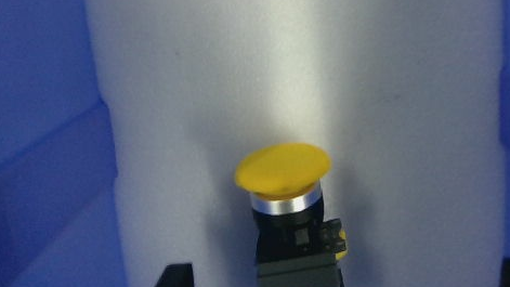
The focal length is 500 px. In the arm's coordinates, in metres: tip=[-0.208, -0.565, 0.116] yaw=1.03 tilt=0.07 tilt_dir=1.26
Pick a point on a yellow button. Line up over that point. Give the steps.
Yellow button: pixel (282, 171)
Spot straight below the gripper: (329, 222)
Error right in the picture ~ -0.019 m
Error up in the picture ~ 0.021 m
Picture right, in the arm's axes = (cos(yaw), sin(yaw)) = (cos(1.03), sin(1.03)) = (0.515, 0.857)
Picture up, in the arm's axes = (-sin(yaw), cos(yaw)) = (-0.857, 0.515)
Move = error right * picture right + error up * picture up = -0.019 * (0.515, 0.857) + 0.021 * (-0.857, 0.515) = (-0.028, -0.005) m
Goal = tip + move = (-0.208, -0.565) + (-0.028, -0.005) = (-0.236, -0.570) m
Distance to move = sqrt((-0.028)**2 + (-0.005)**2) = 0.028 m
Lined up before moving (within 0.02 m)? 0.028 >= 0.02, so no
